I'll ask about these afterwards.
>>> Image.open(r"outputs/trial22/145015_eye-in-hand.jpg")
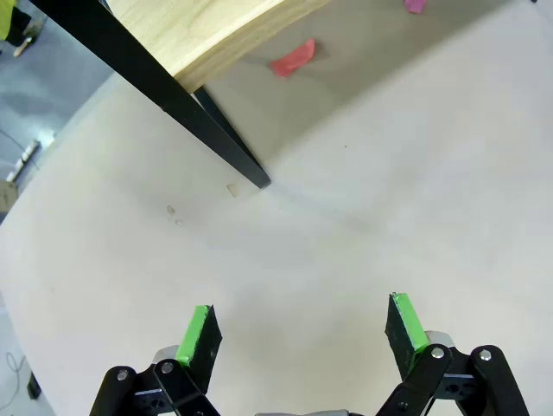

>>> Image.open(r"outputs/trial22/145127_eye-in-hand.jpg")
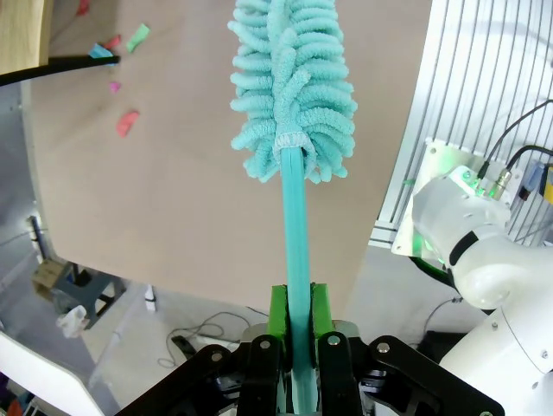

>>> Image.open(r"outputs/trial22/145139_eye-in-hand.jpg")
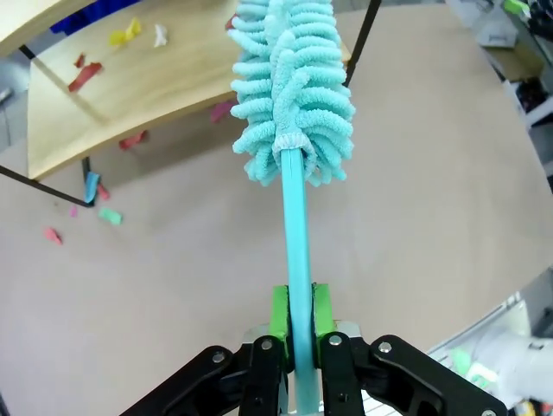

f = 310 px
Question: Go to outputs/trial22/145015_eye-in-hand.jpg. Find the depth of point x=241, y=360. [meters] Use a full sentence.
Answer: The camera is separated from point x=241, y=360 by 0.241 m.

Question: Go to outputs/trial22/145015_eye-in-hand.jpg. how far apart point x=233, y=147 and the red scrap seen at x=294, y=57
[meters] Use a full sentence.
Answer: The Euclidean distance from point x=233, y=147 to the red scrap seen at x=294, y=57 measures 0.153 m.

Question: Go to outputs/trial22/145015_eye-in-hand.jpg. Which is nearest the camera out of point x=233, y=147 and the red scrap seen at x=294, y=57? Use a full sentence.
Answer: Measured from the camera, the closer of point x=233, y=147 and the red scrap seen at x=294, y=57 is point x=233, y=147.

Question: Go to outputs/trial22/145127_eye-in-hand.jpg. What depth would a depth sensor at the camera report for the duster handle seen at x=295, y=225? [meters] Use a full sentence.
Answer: By my estimate, the duster handle seen at x=295, y=225 is 0.129 m from the camera.

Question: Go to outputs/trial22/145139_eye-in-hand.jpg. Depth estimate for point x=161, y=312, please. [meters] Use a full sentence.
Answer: Point x=161, y=312 is at a depth of 0.418 m.

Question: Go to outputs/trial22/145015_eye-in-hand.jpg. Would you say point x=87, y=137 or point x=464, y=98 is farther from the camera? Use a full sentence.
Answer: Looking at point x=87, y=137 and point x=464, y=98, the one further back is point x=87, y=137.

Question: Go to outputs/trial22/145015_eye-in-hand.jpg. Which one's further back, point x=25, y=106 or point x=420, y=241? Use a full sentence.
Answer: Of point x=25, y=106 and point x=420, y=241, the more distant from the viewpoint is point x=25, y=106.

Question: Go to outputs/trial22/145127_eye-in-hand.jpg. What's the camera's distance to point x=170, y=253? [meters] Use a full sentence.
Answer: The photo places point x=170, y=253 at a depth of 0.507 m.

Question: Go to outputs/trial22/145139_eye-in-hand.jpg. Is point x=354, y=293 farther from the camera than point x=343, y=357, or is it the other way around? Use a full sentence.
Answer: Of point x=354, y=293 and point x=343, y=357, the camera is farther from point x=354, y=293.

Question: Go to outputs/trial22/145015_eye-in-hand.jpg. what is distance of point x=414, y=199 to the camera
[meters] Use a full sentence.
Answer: Point x=414, y=199 sits 0.231 m from the camera.

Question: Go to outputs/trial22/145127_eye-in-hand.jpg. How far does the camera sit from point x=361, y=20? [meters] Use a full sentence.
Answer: From where the picture was taken, point x=361, y=20 is about 0.320 m away.

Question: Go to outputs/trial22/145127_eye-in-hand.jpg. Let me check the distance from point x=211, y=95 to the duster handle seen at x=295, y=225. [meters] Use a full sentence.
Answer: The straight-line distance between point x=211, y=95 and the duster handle seen at x=295, y=225 is 0.312 m.

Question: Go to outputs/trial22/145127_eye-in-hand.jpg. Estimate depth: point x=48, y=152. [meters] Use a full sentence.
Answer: The camera is separated from point x=48, y=152 by 0.439 m.

